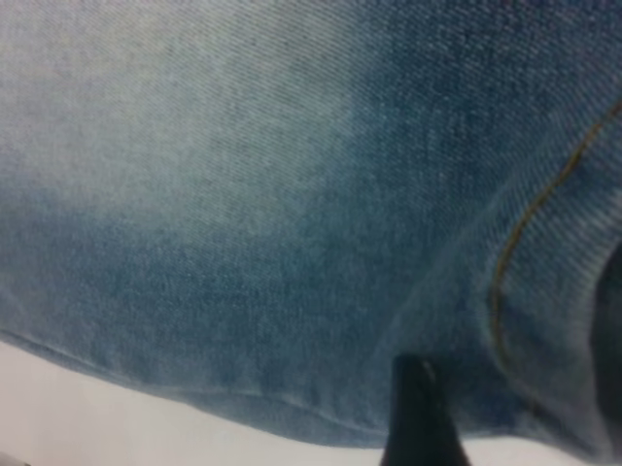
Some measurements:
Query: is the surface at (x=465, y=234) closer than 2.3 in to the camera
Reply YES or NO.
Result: NO
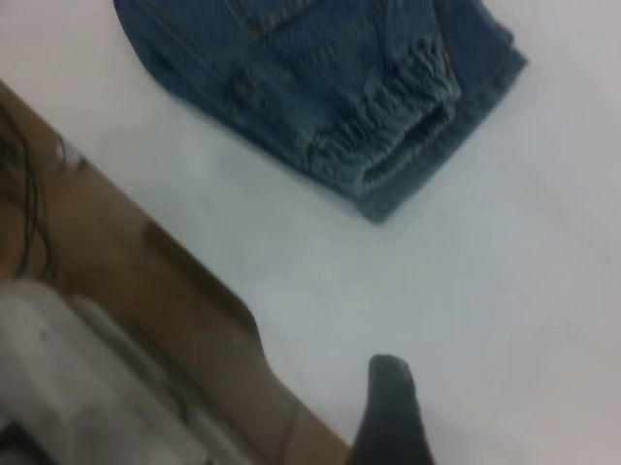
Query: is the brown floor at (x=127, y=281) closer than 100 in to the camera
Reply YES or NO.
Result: YES
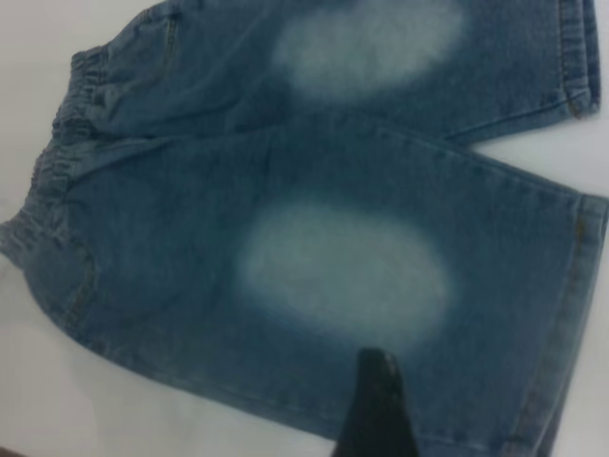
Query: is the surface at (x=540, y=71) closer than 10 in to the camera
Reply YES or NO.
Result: NO
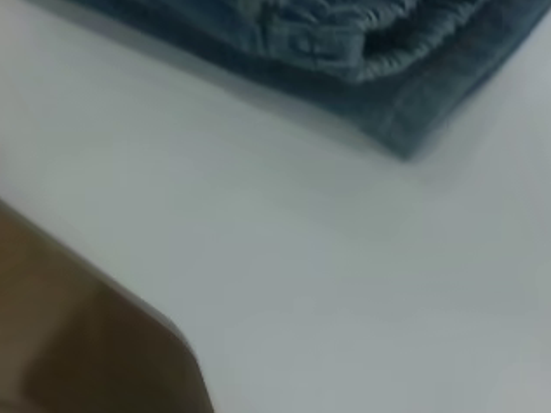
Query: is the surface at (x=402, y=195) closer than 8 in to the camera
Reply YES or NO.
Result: NO
